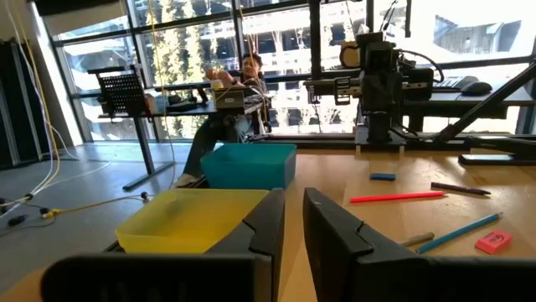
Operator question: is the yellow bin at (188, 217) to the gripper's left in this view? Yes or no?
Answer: yes
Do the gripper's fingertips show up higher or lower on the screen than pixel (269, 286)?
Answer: higher
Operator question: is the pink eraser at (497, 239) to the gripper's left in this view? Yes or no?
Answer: no
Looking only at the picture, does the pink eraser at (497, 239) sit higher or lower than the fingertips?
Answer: lower
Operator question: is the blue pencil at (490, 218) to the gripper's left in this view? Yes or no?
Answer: no
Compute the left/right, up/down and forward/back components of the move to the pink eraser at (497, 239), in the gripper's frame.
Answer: 28.9 cm right, 17.1 cm down and 19.9 cm forward
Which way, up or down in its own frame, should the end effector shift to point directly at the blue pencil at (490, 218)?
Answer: down
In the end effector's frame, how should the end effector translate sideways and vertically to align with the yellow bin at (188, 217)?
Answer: 14.8 cm left and 19.9 cm down
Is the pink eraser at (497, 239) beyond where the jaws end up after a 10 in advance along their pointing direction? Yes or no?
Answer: no
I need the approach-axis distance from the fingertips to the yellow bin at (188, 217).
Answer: 29.3 cm
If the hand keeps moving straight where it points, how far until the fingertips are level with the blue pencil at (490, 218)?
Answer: 25.0 cm
